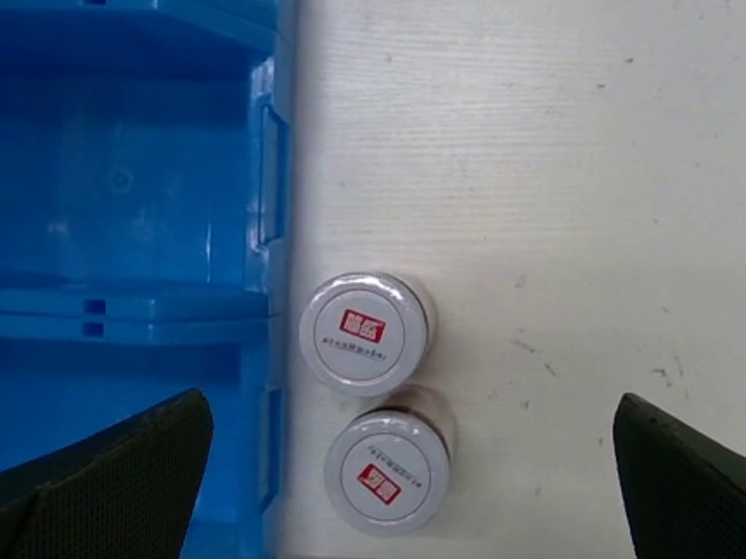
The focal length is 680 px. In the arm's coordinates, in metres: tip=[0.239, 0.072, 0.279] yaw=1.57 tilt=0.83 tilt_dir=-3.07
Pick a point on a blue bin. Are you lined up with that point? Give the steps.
Blue bin: at (89, 113)
Going straight down, the gripper lands at: (461, 332)
Gap right in the picture ≈ -0.231 m
Gap up in the picture ≈ 0.134 m
Picture right, in the arm's axes = (cos(yaw), sin(yaw)) = (cos(1.57), sin(1.57)) = (0.001, 1.000)
Picture up, in the arm's axes = (-sin(yaw), cos(yaw)) = (-1.000, 0.001)
Move = gap right * picture right + gap up * picture up = -0.231 * (0.001, 1.000) + 0.134 * (-1.000, 0.001) = (-0.134, -0.231) m
Goal = tip + move = (0.239, 0.072) + (-0.134, -0.231) = (0.105, -0.159) m
Distance to move = sqrt((-0.134)^2 + (-0.231)^2) = 0.267 m
Lined up (within 0.02 m)? 0.267 >= 0.02, so no
